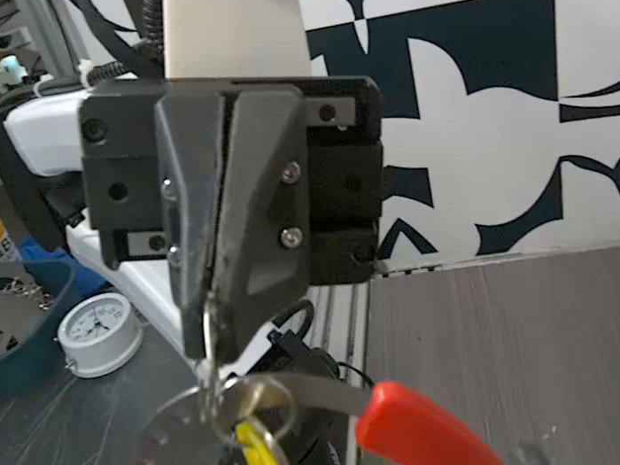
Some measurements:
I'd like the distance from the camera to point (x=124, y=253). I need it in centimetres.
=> 22.6
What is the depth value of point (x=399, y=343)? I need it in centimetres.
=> 66.9
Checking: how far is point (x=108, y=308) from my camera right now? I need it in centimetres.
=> 76.2
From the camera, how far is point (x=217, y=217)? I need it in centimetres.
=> 15.3
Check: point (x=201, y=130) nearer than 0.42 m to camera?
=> yes
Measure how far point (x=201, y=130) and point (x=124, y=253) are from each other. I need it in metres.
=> 0.071
